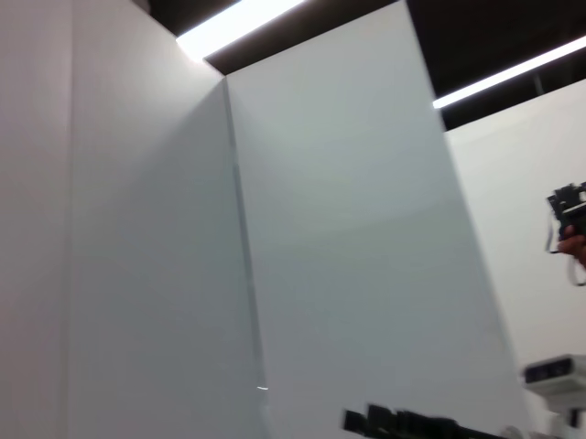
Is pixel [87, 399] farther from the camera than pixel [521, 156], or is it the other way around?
pixel [521, 156]
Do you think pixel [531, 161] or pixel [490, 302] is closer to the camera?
pixel [490, 302]
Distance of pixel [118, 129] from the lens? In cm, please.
106 centimetres
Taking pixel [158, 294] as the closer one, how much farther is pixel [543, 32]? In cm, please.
195 centimetres
